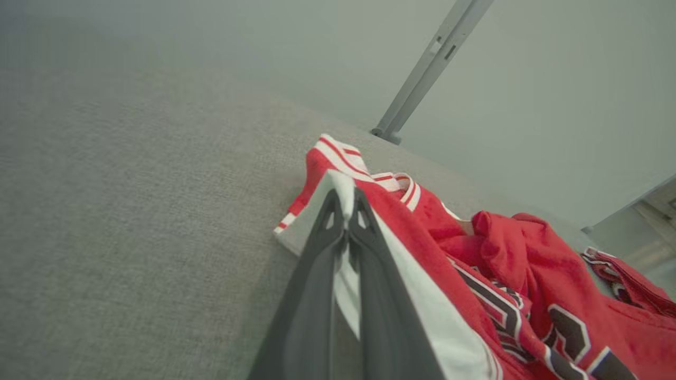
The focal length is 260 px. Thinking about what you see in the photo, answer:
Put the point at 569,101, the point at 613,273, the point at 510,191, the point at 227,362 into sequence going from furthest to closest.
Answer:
1. the point at 510,191
2. the point at 569,101
3. the point at 613,273
4. the point at 227,362

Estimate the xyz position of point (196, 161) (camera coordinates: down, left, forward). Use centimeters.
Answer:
(-1.5, 11.1, 20.2)

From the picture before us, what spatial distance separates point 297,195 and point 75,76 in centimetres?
22.0

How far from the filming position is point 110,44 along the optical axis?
0.27m

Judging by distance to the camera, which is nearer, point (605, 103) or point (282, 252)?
point (282, 252)

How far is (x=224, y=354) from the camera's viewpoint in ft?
0.42

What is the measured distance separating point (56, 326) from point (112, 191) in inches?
3.15

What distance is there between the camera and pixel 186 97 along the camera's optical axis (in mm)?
255

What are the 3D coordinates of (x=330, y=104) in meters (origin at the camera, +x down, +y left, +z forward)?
(-0.204, 0.017, 0.685)

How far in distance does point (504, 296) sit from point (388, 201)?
0.10 meters

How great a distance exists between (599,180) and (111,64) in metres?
1.29

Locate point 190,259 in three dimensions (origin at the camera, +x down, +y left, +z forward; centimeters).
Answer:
(4.7, 8.8, 15.2)

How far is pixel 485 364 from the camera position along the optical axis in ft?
0.40

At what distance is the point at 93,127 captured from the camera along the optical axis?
7.28 inches

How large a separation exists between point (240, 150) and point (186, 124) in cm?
5.2

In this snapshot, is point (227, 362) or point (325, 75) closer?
point (227, 362)

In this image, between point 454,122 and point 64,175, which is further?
point 454,122

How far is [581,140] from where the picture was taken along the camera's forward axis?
0.76 meters

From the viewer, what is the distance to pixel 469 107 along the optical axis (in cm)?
69.7

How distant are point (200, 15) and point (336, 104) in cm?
36.0

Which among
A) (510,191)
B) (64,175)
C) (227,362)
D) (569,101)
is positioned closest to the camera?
(227,362)

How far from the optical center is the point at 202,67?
315 mm

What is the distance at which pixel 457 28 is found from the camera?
573 millimetres
